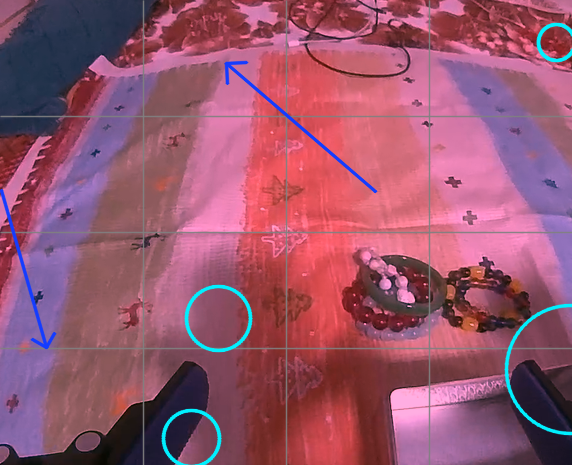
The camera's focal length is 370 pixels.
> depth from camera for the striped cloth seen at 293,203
About 376 millimeters.
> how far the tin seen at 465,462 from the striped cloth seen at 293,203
About 284 millimeters.
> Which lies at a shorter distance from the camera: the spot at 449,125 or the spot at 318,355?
The spot at 318,355.
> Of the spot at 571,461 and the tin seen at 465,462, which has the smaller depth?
The spot at 571,461.
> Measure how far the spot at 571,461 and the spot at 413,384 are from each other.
About 213 millimeters.
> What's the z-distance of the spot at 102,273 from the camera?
About 337 millimeters.
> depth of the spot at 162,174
About 421 millimeters.
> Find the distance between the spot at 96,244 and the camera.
About 361 millimeters.
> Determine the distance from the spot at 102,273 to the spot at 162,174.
About 139 millimeters.
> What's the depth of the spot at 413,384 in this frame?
About 253 millimeters.
